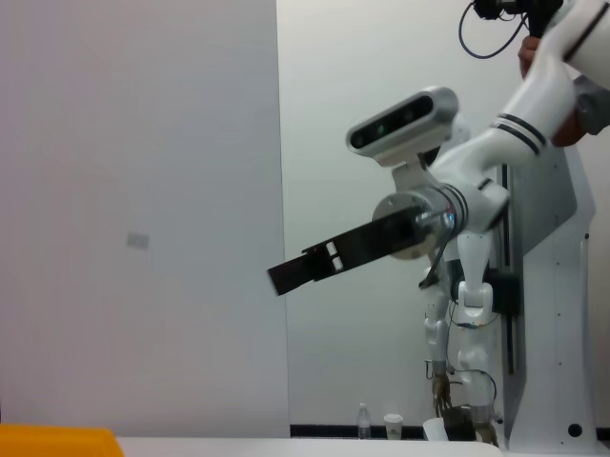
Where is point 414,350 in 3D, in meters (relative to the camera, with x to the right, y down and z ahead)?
(0.560, 0.581, 2.819)

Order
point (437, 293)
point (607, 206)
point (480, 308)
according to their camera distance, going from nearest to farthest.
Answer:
point (480, 308)
point (437, 293)
point (607, 206)

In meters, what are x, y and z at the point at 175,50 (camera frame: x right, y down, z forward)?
(-0.169, -0.250, 0.807)

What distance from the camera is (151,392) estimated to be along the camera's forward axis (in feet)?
2.662

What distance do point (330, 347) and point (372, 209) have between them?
707 mm

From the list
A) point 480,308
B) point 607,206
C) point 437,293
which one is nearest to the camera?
point 480,308

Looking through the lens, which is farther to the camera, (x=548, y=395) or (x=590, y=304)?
(x=590, y=304)

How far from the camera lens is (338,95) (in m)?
2.755

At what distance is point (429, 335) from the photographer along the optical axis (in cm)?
231.3

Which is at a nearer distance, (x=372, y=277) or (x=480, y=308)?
(x=480, y=308)

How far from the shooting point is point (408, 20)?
8.892 feet

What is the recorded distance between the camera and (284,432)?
2.656 ft

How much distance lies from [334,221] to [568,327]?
3.970ft

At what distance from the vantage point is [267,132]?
0.807 metres

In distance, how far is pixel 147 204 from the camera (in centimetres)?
81.1

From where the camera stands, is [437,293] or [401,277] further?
[401,277]

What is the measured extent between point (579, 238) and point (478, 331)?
46.0cm

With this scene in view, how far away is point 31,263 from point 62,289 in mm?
56

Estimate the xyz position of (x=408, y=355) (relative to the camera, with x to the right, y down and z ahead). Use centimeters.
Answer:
(53.3, 60.4, 282.2)

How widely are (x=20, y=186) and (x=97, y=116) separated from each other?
0.144 meters

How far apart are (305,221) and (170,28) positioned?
6.659 ft

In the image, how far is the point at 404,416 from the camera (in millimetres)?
2841

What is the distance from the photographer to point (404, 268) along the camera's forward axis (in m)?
2.798
